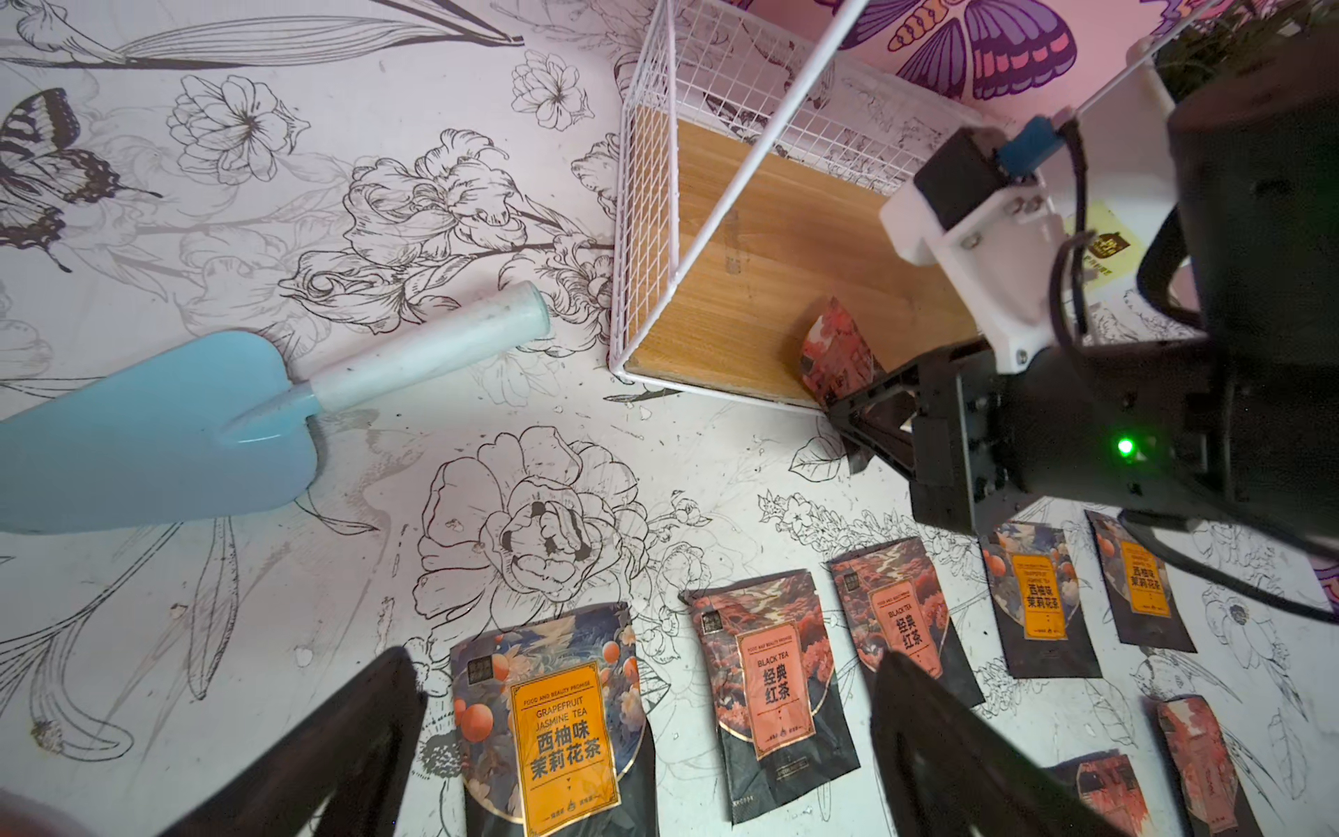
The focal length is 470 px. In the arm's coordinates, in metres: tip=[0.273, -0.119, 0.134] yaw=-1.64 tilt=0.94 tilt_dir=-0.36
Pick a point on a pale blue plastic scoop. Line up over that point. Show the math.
Pale blue plastic scoop: at (159, 427)
Spot straight below the gripper: (546, 654)
Error right in the image ≈ -0.151 m
Error up in the image ≈ 0.075 m
Image right, in the arm's axes = (cos(yaw), sin(yaw)) = (cos(-1.64), sin(-1.64)) = (-0.069, -0.998)
Image up, in the arm's axes = (-sin(yaw), cos(yaw)) = (0.998, -0.069)
Move = error right × image right + error up × image up = -0.151 × (-0.069, -0.998) + 0.075 × (0.998, -0.069) = (0.085, 0.146) m
Goal = tip + move = (0.273, -0.119) + (0.085, 0.146) = (0.358, 0.027) m
Distance to move = √(0.085² + 0.146²) = 0.169 m
Lined up before moving (within 0.02 m)? 0.169 ≥ 0.02, so no
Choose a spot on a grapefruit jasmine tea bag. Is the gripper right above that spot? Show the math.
Grapefruit jasmine tea bag: at (562, 732)
Spot straight below the gripper: (546, 654)
Error right in the image ≈ 0.008 m
Error up in the image ≈ -0.027 m
Image right, in the arm's axes = (cos(yaw), sin(yaw)) = (cos(-1.64), sin(-1.64)) = (-0.069, -0.998)
Image up, in the arm's axes = (-sin(yaw), cos(yaw)) = (0.998, -0.069)
Move = error right × image right + error up × image up = 0.008 × (-0.069, -0.998) + (-0.027) × (0.998, -0.069) = (-0.027, -0.006) m
Goal = tip + move = (0.273, -0.119) + (-0.027, -0.006) = (0.246, -0.125) m
Distance to move = √((-0.027)² + (-0.006)²) = 0.028 m
Lined up (within 0.02 m)? 0.028 ≥ 0.02, so no
